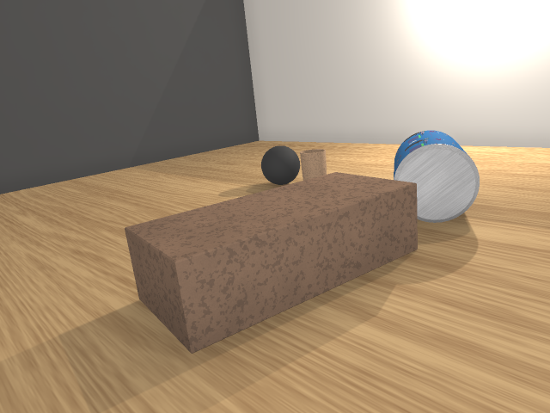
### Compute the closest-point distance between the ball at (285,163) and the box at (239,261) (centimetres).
19.5

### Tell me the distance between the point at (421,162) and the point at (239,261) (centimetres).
21.8

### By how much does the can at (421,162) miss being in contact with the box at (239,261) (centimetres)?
4.0

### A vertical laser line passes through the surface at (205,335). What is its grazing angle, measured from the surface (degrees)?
0

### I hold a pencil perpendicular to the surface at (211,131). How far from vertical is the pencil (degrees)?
90

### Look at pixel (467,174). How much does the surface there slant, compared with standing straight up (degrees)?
0

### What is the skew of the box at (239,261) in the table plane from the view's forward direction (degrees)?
56

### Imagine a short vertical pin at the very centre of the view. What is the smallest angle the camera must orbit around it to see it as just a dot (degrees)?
75

